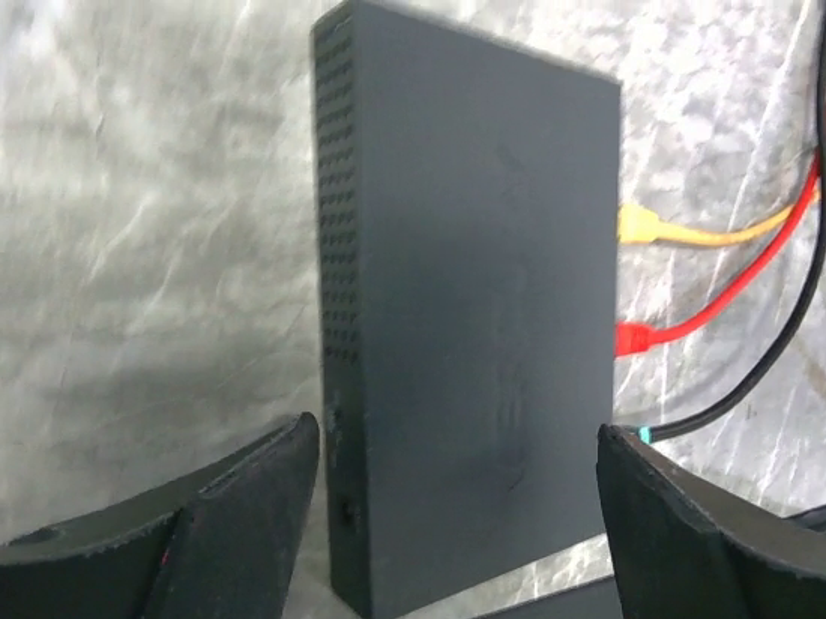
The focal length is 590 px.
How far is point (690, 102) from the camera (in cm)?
26.2
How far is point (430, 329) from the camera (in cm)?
15.6
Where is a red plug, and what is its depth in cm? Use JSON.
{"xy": [630, 337], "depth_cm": 22.6}
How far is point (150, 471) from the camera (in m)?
0.140
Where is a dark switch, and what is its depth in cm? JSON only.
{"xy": [466, 301], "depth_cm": 16.3}
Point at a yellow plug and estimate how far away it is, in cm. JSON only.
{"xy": [639, 226], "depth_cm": 22.4}
